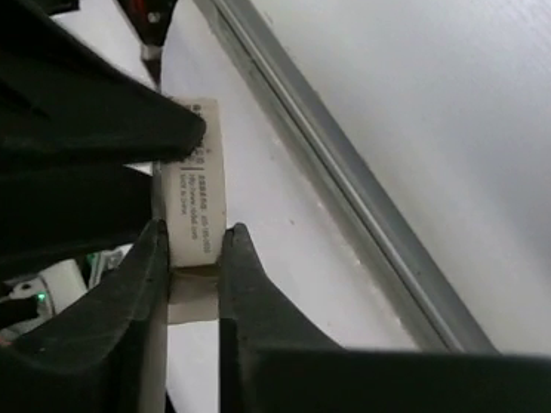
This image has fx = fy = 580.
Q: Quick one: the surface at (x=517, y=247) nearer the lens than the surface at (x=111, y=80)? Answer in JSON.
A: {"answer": false}
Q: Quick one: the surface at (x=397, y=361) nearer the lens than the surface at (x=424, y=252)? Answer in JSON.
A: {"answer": true}
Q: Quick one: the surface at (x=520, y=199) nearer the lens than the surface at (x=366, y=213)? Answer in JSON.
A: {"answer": true}
